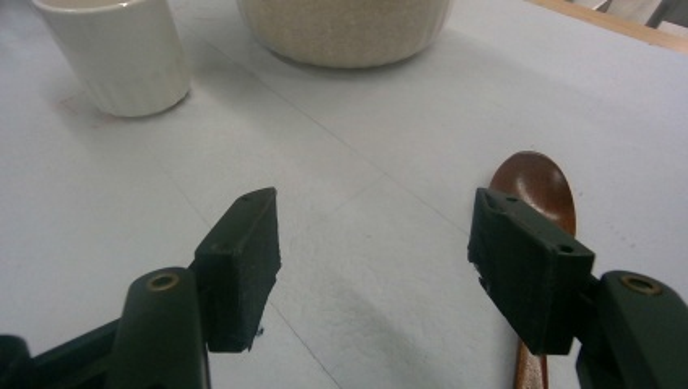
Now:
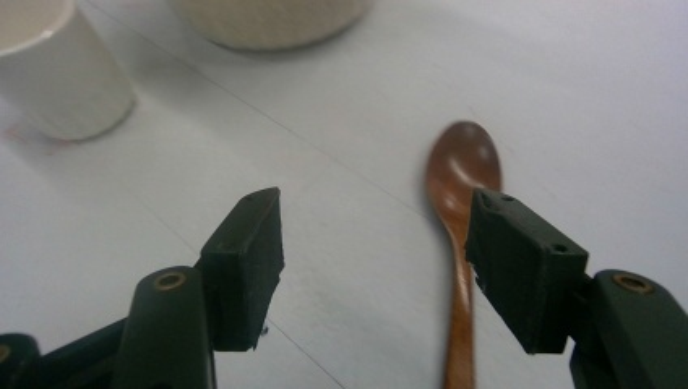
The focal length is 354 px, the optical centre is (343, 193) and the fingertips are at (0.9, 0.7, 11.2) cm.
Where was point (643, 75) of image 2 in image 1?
out of view
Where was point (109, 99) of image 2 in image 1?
[167, 82]
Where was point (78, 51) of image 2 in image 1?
[152, 27]
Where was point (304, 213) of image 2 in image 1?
[347, 221]
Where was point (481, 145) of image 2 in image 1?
[550, 178]
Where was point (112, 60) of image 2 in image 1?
[179, 48]
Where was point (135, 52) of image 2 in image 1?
[200, 55]
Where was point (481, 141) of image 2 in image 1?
[550, 174]
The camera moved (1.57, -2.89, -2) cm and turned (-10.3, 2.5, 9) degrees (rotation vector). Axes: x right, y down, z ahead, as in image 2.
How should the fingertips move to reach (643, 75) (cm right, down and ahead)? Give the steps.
Match in image 1: out of view, so can't triangulate
Depth by eye ~ 24.5 cm
Right of the camera ~ 21.0 cm
Down from the camera ~ -8.3 cm
From the fingertips = (right, down, depth) - fingertips = (21.0, -8.3, 24.5) - (0.9, 0.7, 11.2) = (20.1, -9.0, 13.3) cm
Between the fingers? no
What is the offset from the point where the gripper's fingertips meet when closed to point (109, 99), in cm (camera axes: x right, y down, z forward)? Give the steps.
Match in image 1: (167, 82)
Lens distortion: small
Without the rotation = (167, 82) rotated by (10.3, -2.5, -9) degrees = (112, 38)
Shift in y = 38 - 99 = -61 px
Pixels from centre = 38 - 193 = -155 px
Depth = (focal length * move down - pixels from centre * move ahead) / shift = (354 * (-2.89) - (-155) * (-2)) / (-61) = (-1023.06 - 310) / (-61) = -1333.06 / (-61) = 21.9 cm
Right of the camera ~ -14.7 cm
Down from the camera ~ -5.9 cm
From the fingertips = (right, down, depth) - fingertips = (-14.7, -5.9, 21.9) - (0.9, 0.7, 11.2) = (-15.6, -6.6, 10.7) cm
Between the fingers? no
